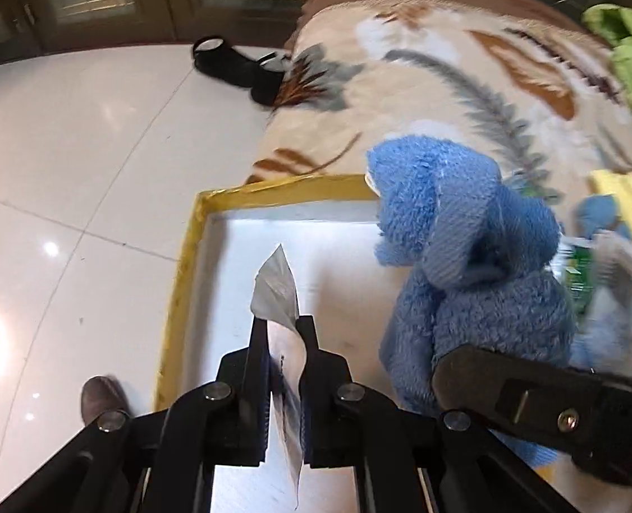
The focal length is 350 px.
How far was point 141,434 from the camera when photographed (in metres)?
0.068

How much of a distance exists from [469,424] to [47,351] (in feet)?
2.521

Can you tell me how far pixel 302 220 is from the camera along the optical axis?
209 millimetres

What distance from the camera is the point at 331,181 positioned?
0.591 ft

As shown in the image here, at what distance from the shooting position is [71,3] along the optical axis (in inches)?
33.13

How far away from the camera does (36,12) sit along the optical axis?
84.8cm

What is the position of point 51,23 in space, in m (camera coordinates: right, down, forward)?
(-1.148, -1.022, 0.914)

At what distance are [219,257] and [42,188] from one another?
0.875 meters

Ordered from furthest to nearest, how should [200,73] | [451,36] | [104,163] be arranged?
[200,73]
[104,163]
[451,36]

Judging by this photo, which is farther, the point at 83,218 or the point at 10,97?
the point at 10,97

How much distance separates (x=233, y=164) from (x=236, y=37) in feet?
1.910

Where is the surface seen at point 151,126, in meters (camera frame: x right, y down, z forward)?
(-0.438, -0.346, 0.805)

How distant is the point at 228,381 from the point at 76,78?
141.1cm

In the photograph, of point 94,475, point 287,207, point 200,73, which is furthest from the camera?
point 200,73

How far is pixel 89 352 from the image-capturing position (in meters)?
0.550

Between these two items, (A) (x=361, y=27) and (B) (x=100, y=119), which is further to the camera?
(B) (x=100, y=119)

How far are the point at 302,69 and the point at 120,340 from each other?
0.563m

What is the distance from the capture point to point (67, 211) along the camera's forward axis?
68.3 cm

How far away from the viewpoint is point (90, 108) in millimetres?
853

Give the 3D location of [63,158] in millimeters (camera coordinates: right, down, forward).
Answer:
(-714, -272, 761)

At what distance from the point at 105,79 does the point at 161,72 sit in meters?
0.236

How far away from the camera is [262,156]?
0.261 metres

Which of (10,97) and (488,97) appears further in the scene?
(10,97)
